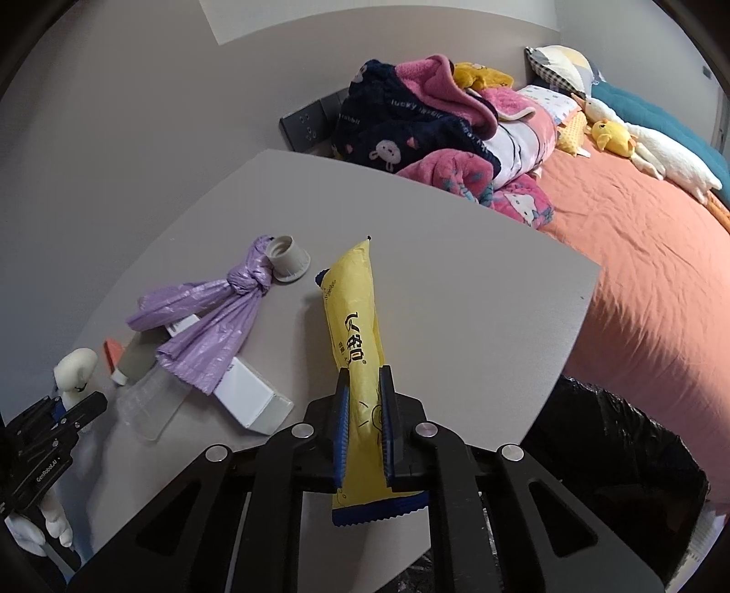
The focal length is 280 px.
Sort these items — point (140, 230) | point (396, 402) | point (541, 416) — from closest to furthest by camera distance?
point (396, 402) → point (541, 416) → point (140, 230)

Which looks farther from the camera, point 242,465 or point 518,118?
point 518,118

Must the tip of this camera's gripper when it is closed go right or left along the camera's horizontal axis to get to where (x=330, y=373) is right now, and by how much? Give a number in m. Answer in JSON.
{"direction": "left", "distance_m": 0.022}

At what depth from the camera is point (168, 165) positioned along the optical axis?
11.98 inches

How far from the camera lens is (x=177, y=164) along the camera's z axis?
1.031 ft

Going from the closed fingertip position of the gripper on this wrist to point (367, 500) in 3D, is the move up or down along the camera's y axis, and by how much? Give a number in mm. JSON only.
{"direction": "down", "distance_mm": 37}

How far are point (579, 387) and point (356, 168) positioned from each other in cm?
32.6

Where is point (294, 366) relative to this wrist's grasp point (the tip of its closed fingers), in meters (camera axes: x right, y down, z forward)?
(-0.047, 0.002, 0.045)

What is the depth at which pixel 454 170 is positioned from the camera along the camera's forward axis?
0.987 feet

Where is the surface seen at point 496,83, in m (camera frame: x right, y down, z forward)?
(0.318, -0.542, 0.460)

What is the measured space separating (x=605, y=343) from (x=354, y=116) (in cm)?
69.3

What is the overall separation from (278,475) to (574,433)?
0.299 metres

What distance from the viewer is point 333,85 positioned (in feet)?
1.358

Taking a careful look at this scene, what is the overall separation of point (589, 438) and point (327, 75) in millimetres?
679

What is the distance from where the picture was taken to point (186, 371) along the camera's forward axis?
0.138 meters

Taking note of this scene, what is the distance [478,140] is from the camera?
0.320 meters

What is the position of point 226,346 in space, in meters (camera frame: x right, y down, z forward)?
(-0.086, 0.025, 0.157)

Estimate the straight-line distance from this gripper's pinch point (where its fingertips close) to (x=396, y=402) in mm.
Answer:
38

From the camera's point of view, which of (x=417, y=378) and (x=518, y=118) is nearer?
(x=417, y=378)

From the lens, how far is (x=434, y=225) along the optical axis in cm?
21.3

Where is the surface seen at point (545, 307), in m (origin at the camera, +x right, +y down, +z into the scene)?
(0.116, 0.001, 0.155)

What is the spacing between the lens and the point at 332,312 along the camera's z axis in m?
0.136

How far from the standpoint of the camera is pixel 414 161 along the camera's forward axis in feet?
1.194

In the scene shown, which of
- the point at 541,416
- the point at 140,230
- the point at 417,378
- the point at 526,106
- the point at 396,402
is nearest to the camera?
the point at 396,402

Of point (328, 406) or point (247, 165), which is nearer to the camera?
point (328, 406)

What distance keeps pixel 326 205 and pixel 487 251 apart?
0.158m

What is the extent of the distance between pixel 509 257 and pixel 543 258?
0.027 m
